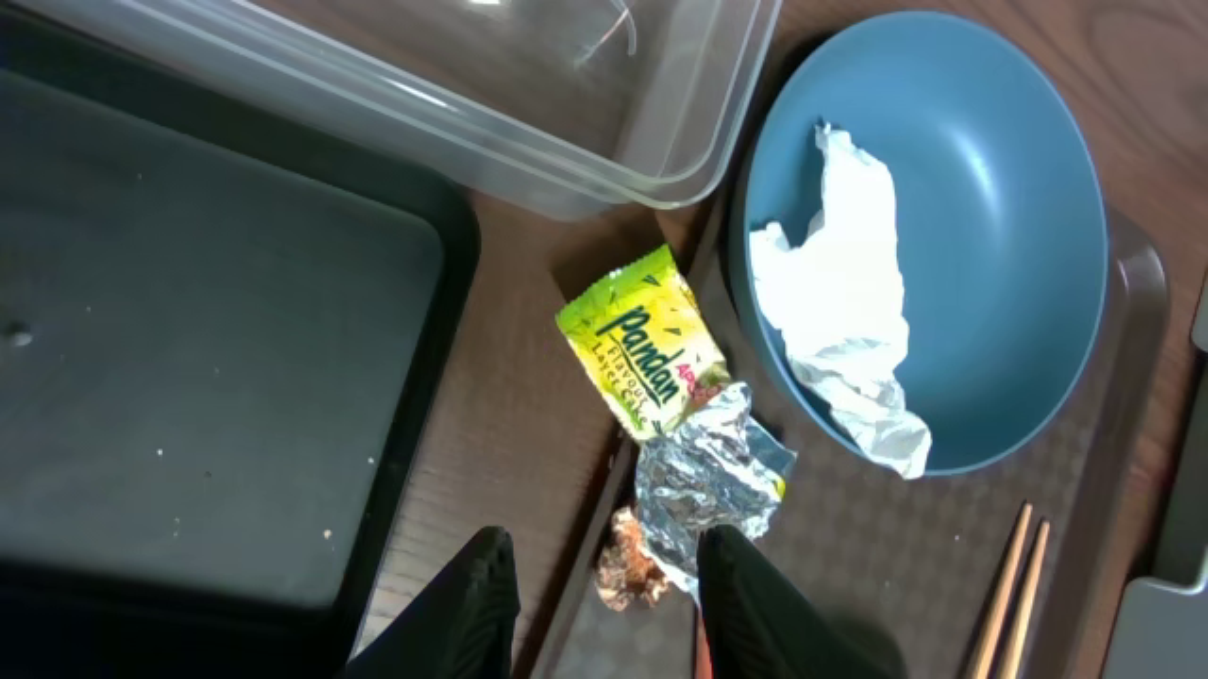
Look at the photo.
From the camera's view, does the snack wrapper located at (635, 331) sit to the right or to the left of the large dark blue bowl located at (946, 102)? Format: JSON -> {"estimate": "left"}
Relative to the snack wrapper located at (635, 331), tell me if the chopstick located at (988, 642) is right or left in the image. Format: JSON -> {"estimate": "right"}
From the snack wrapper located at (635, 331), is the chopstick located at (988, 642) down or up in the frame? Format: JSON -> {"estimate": "down"}
